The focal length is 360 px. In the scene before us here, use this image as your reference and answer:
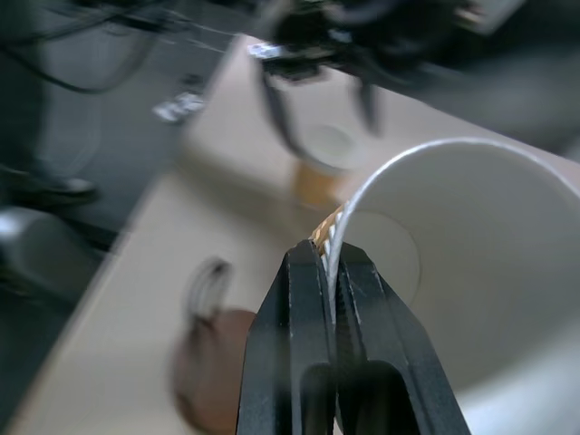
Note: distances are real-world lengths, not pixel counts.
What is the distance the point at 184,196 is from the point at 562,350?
364mm

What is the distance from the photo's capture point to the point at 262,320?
65 mm

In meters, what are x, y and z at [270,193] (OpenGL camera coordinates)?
(-0.018, 0.029, -0.430)

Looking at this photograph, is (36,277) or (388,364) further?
(36,277)

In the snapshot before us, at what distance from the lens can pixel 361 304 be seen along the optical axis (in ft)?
0.21

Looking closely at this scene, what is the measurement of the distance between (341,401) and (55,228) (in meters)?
0.48

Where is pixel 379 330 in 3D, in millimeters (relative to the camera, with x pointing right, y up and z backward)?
(16, -20, -62)

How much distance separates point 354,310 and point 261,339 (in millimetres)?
18

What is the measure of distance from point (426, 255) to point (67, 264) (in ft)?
1.44

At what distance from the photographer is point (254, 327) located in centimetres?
6.3

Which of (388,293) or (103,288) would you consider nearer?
(388,293)

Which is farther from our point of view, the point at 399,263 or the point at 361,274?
the point at 399,263

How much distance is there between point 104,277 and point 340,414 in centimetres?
31.1

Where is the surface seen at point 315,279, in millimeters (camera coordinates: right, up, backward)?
(6, -12, -70)

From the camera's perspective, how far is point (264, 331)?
0.06 metres

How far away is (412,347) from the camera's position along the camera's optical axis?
61 millimetres

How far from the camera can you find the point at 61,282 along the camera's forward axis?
421mm

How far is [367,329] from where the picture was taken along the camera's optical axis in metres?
0.06

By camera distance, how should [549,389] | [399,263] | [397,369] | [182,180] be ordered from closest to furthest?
[397,369], [549,389], [399,263], [182,180]

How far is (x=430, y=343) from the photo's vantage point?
0.203 ft

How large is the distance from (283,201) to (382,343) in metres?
0.37

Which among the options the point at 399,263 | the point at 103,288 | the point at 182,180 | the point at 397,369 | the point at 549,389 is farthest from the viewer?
the point at 182,180

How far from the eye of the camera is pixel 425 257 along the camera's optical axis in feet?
0.45
